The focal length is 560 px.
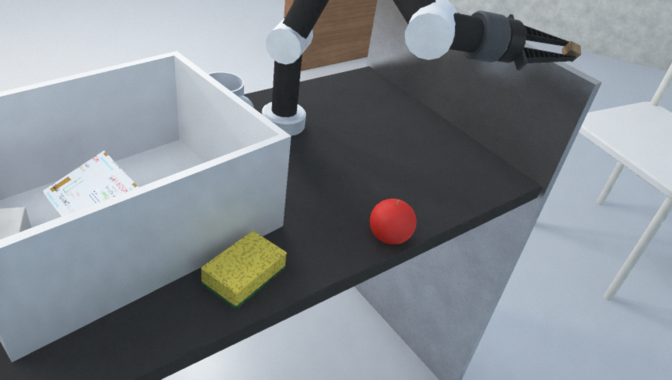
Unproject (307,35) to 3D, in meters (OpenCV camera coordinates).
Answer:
(-0.050, -0.270, 0.967)

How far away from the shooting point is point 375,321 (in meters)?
1.64

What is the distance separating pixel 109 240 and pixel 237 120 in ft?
0.92

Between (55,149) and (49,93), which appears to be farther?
(55,149)

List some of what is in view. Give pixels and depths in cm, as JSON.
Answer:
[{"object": "block", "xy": [571, 50], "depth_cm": 85.8}, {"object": "sponge", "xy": [243, 269], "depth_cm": 74.9}]

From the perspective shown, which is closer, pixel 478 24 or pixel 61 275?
pixel 61 275

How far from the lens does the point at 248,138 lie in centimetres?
83.5

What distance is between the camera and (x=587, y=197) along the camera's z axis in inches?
89.28

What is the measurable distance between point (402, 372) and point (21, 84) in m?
2.01

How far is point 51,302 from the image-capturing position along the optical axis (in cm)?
63.3

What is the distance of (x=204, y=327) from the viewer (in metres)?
0.71

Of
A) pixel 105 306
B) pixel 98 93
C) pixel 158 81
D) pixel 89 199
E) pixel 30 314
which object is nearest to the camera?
pixel 30 314

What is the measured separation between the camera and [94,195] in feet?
2.51

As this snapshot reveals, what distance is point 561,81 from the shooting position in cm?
95.6

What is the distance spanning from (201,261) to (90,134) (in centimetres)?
29.5

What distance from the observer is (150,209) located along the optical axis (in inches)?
26.07

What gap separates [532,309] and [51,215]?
1.44 meters

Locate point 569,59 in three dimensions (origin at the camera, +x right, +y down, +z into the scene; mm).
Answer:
(362, -202, 862)
